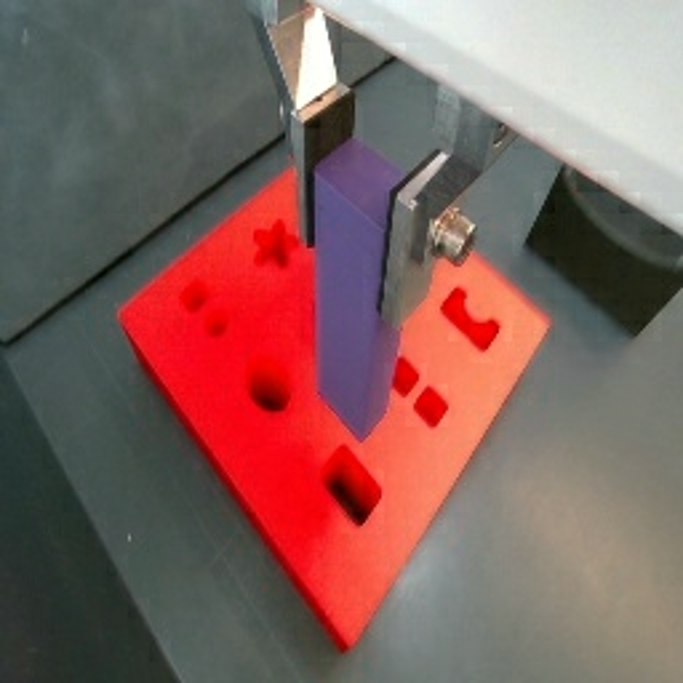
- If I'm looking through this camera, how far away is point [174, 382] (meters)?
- 0.279 meters
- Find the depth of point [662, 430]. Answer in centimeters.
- 34.5 centimeters
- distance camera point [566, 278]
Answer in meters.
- 0.405 meters
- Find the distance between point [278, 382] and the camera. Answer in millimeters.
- 304 millimeters
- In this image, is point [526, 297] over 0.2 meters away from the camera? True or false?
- true
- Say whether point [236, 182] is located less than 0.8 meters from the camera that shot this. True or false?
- true
